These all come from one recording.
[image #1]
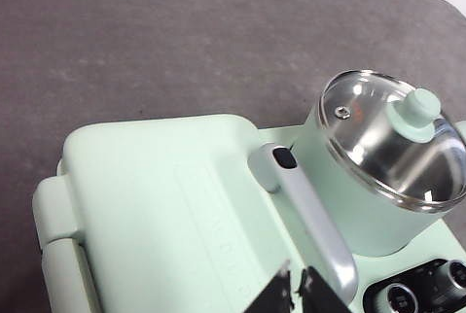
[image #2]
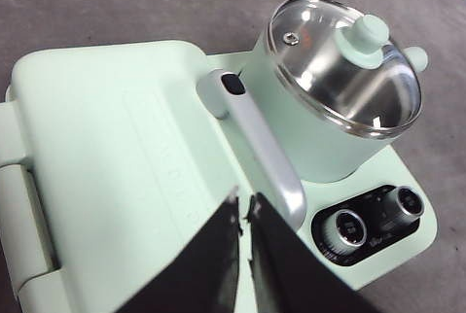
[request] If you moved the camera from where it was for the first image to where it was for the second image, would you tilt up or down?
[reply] Down.
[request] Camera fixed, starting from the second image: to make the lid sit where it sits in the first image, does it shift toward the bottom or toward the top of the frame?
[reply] Toward the bottom.
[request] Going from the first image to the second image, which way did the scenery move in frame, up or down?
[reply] Up.
